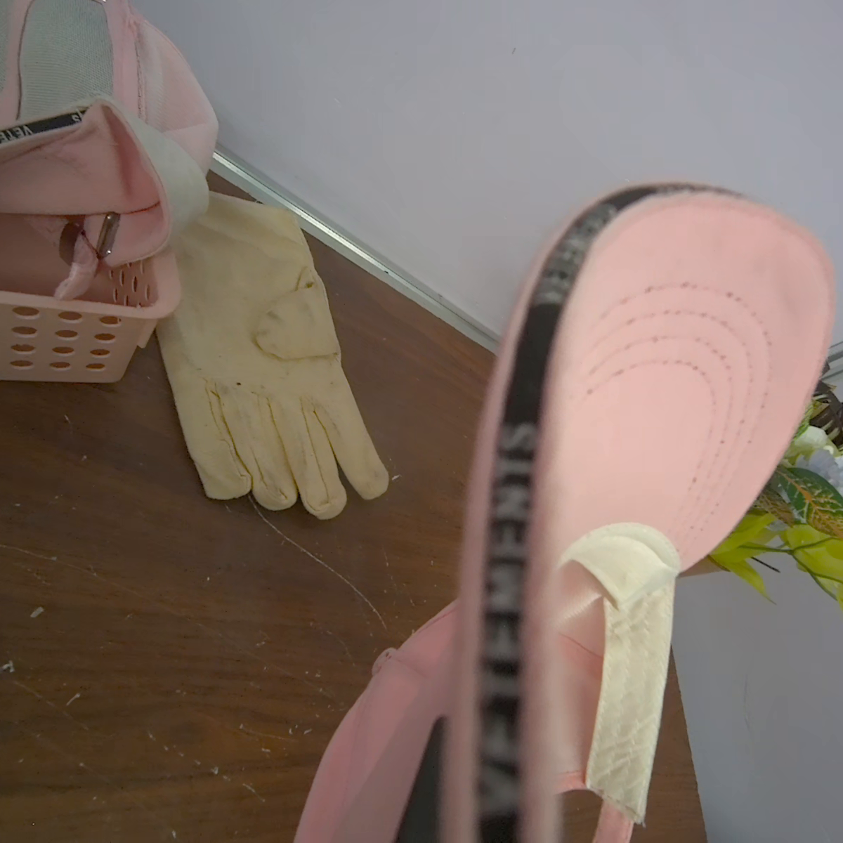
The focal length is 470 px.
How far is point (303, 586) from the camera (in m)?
0.317
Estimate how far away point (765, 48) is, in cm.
32.9
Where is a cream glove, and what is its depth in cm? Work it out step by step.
Position in the image: (268, 411)
Endpoints: (172, 389), (334, 334)
Span in the image = sqrt((334 - 172)^2 + (389 - 334)^2) = 171 px
Physical span: about 13.0 cm
Distance = focal length * physical span / span in the image = 470 * 13.0 / 171 = 35.7 cm
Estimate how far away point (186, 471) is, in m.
0.290
